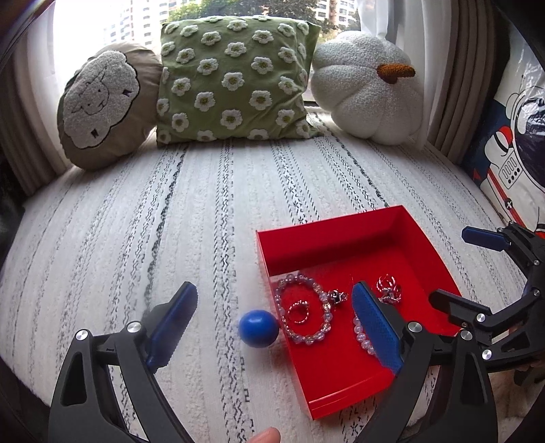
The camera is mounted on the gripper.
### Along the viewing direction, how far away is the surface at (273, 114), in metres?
0.400 m

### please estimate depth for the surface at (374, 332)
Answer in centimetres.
8.1 cm

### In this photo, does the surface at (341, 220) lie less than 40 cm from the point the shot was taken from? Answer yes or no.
yes

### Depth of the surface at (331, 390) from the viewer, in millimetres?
148 mm

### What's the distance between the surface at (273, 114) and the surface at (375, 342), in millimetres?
436 mm

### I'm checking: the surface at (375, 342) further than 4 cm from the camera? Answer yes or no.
yes

